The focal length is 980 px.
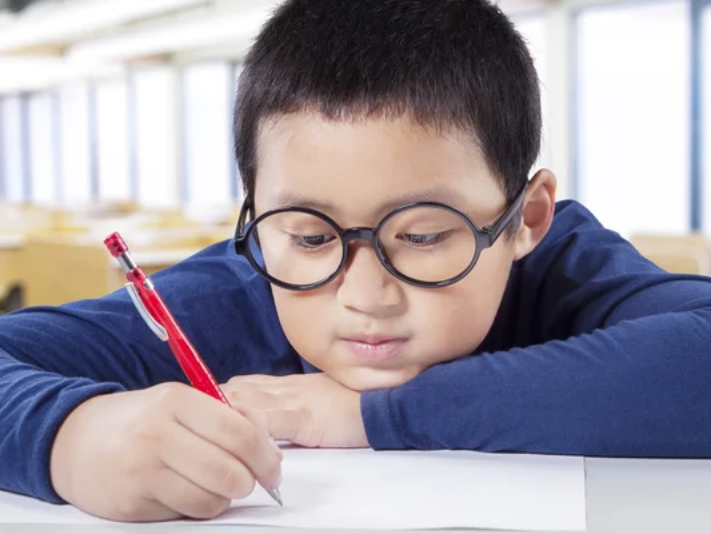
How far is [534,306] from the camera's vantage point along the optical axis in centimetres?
122

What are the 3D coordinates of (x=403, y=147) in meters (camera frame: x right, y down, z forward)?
(0.04, -0.11, 0.91)

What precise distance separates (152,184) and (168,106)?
1.29m

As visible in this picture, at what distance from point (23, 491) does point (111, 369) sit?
35 cm

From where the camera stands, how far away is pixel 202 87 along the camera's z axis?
42.2 ft

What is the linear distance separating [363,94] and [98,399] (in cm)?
38

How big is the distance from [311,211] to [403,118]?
0.41 ft

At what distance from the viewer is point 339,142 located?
2.99 feet

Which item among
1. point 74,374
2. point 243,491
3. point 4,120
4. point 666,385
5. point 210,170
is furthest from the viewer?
point 4,120

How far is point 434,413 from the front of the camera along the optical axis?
2.89ft

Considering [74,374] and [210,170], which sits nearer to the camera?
[74,374]

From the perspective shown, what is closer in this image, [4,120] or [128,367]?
[128,367]

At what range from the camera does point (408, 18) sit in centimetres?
101

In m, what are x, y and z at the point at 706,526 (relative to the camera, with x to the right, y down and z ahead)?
(0.23, 0.17, 0.65)

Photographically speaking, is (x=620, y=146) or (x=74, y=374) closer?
(x=74, y=374)

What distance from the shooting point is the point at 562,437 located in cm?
86

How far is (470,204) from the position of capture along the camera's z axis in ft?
3.12

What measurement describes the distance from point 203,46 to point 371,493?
39.6ft

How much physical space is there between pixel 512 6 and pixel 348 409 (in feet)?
23.1

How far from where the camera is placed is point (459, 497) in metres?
0.73

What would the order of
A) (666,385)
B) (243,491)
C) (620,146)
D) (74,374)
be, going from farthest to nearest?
(620,146) → (74,374) → (666,385) → (243,491)

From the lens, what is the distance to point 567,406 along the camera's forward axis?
87 centimetres

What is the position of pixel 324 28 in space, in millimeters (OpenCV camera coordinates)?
(-32, -249, 1026)
